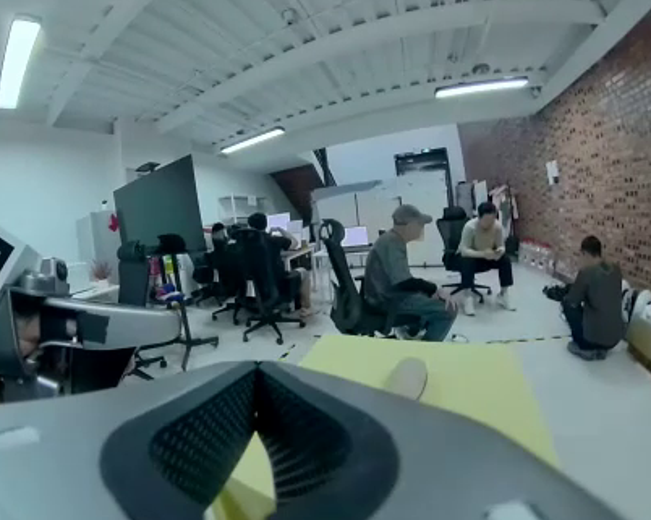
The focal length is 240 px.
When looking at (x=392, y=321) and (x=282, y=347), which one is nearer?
(x=392, y=321)

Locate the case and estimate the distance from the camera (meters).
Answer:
(405, 383), 0.518 meters

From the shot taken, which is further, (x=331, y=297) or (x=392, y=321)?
(x=331, y=297)

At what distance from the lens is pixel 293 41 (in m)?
1.867

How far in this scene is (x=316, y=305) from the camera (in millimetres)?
3229

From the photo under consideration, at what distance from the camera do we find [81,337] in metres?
0.117

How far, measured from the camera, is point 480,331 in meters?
2.190

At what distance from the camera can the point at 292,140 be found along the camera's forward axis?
4159mm

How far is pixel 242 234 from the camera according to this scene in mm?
2174

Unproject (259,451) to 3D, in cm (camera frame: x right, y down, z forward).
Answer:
(-10.4, 36.6, 39.0)

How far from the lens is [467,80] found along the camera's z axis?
9.622ft

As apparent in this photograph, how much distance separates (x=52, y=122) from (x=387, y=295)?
12.739 feet

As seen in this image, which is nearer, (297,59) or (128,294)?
(128,294)

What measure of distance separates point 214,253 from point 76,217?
1813mm

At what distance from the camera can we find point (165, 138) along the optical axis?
2.968 meters

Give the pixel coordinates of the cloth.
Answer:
[483, 399]

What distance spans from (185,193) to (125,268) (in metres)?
0.843

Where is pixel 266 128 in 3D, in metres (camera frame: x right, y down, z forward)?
(-0.969, -2.341, 3.878)

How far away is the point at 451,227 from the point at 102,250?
418.2cm
